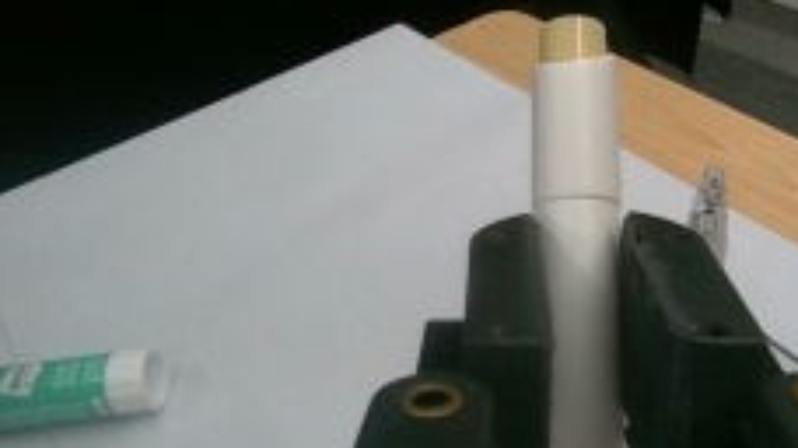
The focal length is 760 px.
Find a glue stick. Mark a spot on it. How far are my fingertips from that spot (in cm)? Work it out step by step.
Where the fingertips would meet: pixel (572, 295), depth ~ 11.2 cm
Glue stick: pixel (36, 393), depth ~ 28.5 cm
Forward = object depth - fingertip depth = 28.5 - 11.2 = 17.3 cm
Right of the fingertips ~ -18.8 cm
Down from the fingertips ~ 5.0 cm
Distance = sqrt(forward**2 + right**2 + down**2) = sqrt(17.3**2 + (-18.8)**2 + 5.0**2) = 26.0 cm
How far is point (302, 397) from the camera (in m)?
0.304
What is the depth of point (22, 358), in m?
0.327
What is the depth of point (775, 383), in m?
0.071
